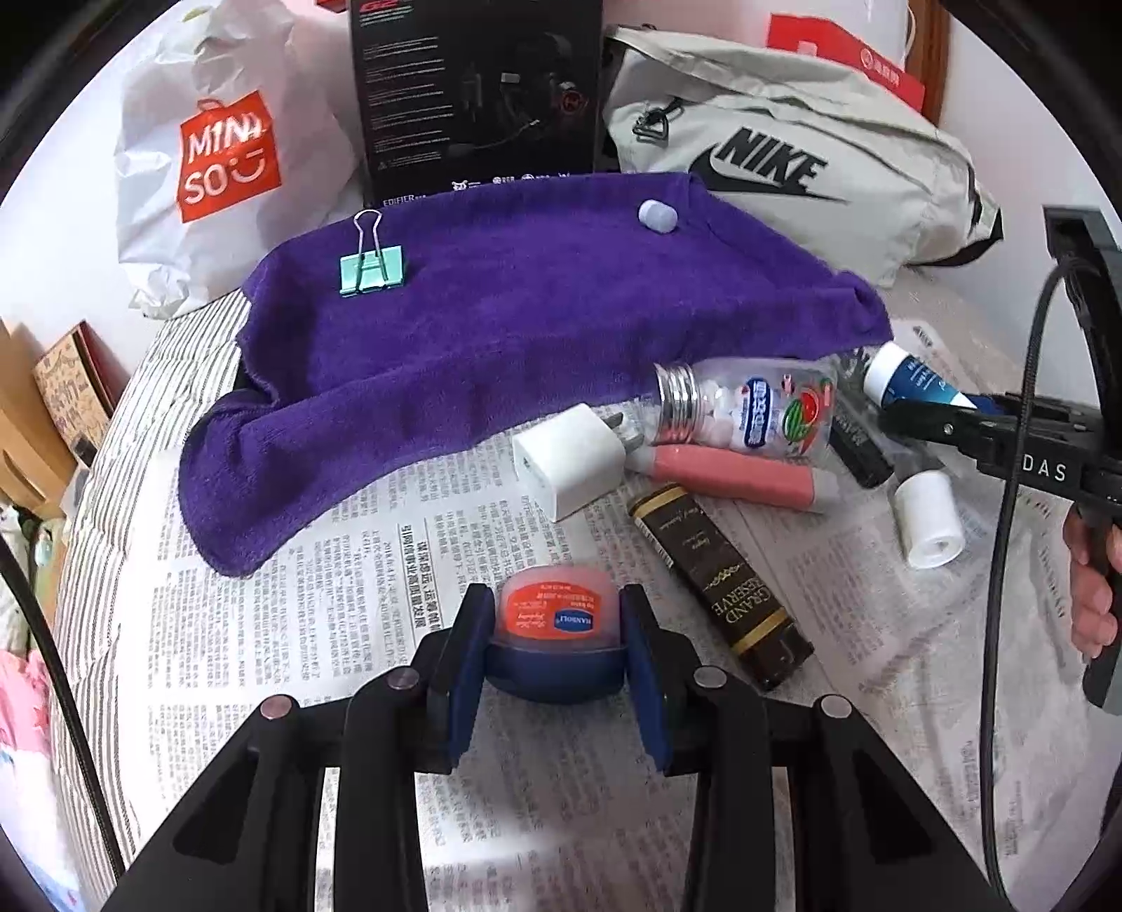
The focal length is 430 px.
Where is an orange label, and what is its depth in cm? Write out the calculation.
Position in the image: (543, 609)
Edges: (505, 610), (599, 610)
Size in pixels = 599 - 505 = 94 px
Actual size: about 2.3 cm
Distance = focal length * actual size / size in pixels = 430 * 2.3 / 94 = 10.5 cm
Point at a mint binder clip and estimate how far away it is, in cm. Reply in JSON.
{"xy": [368, 270], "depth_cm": 22.5}
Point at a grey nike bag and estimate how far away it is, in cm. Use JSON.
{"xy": [847, 188], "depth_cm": 22.9}
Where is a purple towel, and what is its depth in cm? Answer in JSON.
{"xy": [539, 299], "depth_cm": 22.0}
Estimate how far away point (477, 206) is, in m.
0.27
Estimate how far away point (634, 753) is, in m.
0.10
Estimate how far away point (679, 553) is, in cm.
13.3
